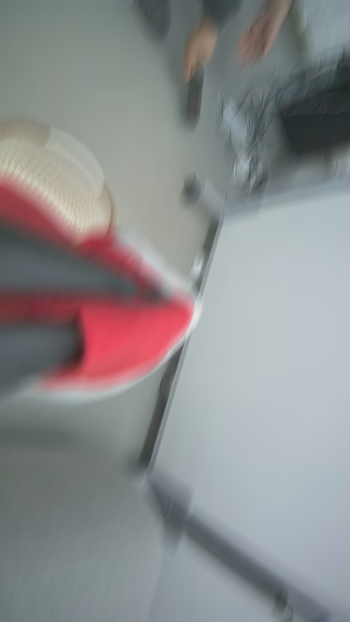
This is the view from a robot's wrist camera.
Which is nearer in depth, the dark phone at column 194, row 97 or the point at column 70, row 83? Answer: the point at column 70, row 83
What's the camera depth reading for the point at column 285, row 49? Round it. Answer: 66 inches
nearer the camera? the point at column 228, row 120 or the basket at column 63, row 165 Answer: the basket at column 63, row 165
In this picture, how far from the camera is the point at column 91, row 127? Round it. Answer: 23 inches
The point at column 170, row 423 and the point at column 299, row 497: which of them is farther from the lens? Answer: the point at column 170, row 423
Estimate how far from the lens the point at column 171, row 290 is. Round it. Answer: 4 inches
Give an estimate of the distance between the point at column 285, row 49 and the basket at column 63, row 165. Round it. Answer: 93 inches
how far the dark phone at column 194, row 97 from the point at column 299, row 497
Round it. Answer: 47 inches
